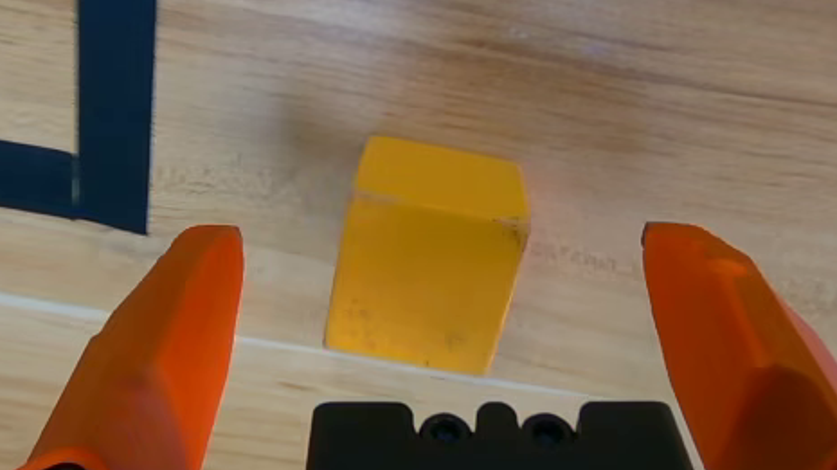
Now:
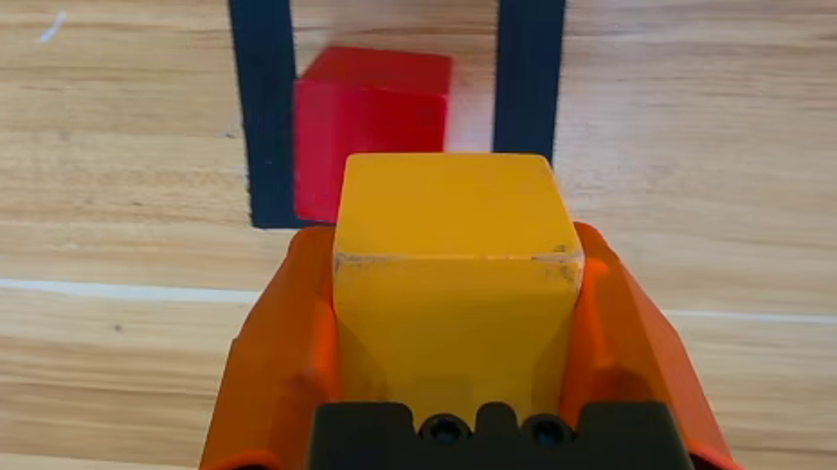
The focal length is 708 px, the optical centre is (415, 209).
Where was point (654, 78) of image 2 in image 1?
[268, 58]
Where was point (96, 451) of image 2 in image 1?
out of view
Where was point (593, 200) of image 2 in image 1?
[201, 200]
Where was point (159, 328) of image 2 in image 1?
out of view
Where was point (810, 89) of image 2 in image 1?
[452, 102]
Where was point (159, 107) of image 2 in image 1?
out of view
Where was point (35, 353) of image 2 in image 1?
out of view
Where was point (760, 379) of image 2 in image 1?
hidden
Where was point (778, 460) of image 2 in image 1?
out of view
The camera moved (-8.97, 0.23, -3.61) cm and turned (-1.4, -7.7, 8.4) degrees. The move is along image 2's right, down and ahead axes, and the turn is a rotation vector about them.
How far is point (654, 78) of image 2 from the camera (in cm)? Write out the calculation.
Same point in image 1: (268, 58)
Lens distortion: small
Corrected for the turn = (268, 58) rotated by (1.4, 7.7, -8.4) degrees = (343, 59)
Parallax in x = 343 - 654 = -311 px
Pixels from centre = 343 - 415 = -72 px
Depth = (focal length * move right - pixels from centre * move ahead) / parallax = (708 * (-8.97) - (-72) * (-3.61)) / (-311) = (-6350.76 - 259.92) / (-311) = -6610.68 / (-311) = 21.3 cm
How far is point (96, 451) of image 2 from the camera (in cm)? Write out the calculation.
Same point in image 1: out of view, so can't triangulate
Estimated depth ~ 30.4 cm
